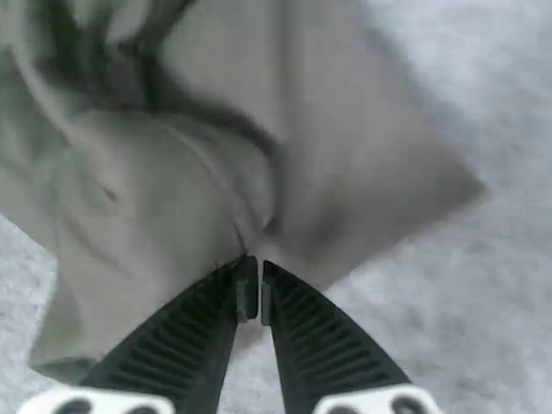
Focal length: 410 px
**Can you tell how far the spot at pixel [431, 100] is from the camera? (Unit: meters)**
Depth: 0.147 m.

**How far does the camera sit from the spot at pixel [387, 344]? (Unit: meters)**
Its depth is about 0.188 m.

**The spot at pixel [97, 23] is how far from the camera? (Unit: meters)**
The spot at pixel [97, 23] sits about 0.132 m away.

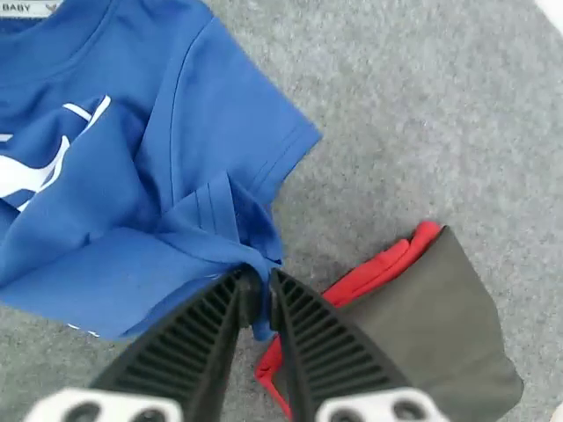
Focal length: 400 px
**Can you tell how far the spot at pixel [490, 227] is from the camera? (Unit: meters)**
Depth: 0.357 m.

**How far does the camera sit from the spot at pixel [442, 47]? (Unit: meters)**
Its depth is about 0.323 m.

**The spot at pixel [244, 303] is how far from the camera? (Unit: meters)**
The spot at pixel [244, 303] sits about 0.122 m away.

